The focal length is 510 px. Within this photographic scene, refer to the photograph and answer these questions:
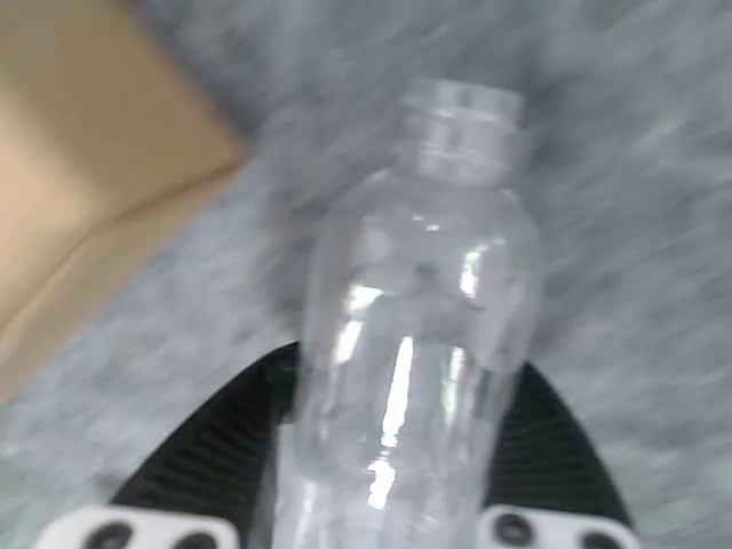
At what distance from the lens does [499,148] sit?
101mm

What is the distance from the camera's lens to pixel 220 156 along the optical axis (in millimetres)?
103

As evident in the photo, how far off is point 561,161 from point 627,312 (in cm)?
3.7

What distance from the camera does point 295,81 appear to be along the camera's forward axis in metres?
0.105

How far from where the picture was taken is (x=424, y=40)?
0.100 meters

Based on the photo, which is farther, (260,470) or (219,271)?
(219,271)

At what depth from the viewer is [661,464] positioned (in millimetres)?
125

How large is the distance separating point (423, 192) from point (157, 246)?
2.39 inches

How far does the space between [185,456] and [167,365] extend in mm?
49

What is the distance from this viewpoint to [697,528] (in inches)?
5.11

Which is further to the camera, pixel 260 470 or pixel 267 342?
pixel 267 342

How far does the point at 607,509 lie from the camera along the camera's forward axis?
0.081 m

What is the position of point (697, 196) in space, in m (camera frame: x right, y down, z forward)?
(0.065, -0.016, 0.106)

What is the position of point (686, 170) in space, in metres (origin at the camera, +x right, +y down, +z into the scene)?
(0.062, -0.021, 0.104)

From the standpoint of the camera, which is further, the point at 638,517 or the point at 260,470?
the point at 638,517

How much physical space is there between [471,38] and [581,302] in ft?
0.197

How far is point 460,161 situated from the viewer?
9.9 cm
